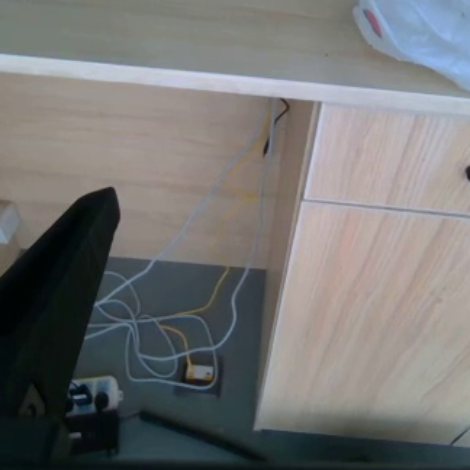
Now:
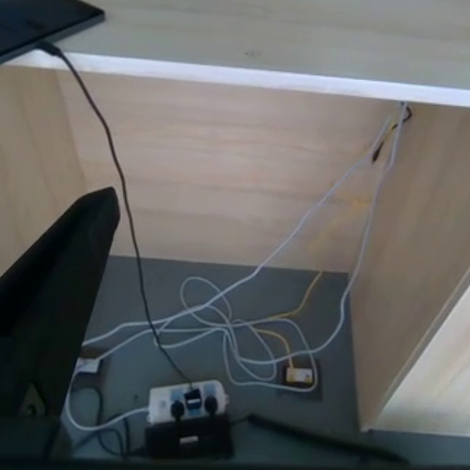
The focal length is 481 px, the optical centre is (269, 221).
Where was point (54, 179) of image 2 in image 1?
out of view
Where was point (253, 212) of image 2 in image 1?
[156, 206]
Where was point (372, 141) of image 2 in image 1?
[258, 134]
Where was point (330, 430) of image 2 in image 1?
[223, 428]
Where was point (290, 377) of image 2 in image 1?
[190, 375]
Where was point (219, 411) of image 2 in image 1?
[110, 407]
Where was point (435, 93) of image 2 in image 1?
[138, 74]
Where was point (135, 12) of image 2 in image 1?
out of view
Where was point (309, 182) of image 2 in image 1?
[205, 175]
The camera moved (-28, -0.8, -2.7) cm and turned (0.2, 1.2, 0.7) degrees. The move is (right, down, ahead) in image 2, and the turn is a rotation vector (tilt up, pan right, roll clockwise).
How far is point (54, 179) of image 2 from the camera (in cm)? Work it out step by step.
Match in image 1: out of view, so can't triangulate
Depth by eye ≈ 103.3 cm
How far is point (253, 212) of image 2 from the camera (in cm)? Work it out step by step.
Match in image 1: (156, 206)
Lens distortion: small
Without the rotation = (156, 206) rotated by (-0.2, -1.2, -0.7) degrees = (145, 209)
Disparity in x = 145 − 253 = -108 px
Pixels from centre = 145 − 269 = -124 px
Depth = (focal length × move right − pixels from centre × move ahead) / disparity = (481 × (-28) − (-124) × (-2.7)) / (-108) = (-13468 − 334.8) / (-108) = -13802.8 / (-108) = 127.8 cm
